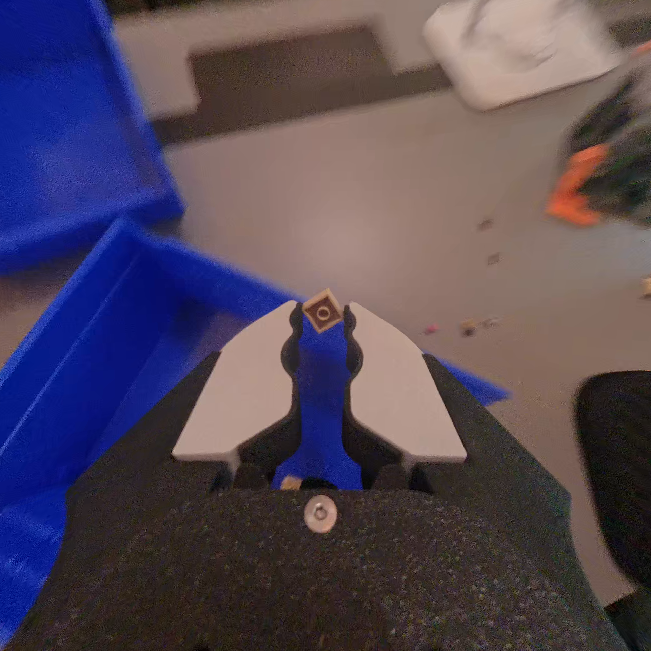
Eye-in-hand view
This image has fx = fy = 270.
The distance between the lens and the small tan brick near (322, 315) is 142mm.
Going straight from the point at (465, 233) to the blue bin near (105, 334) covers 361mm.
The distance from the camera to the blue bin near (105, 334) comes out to 206mm.
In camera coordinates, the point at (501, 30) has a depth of 366mm.
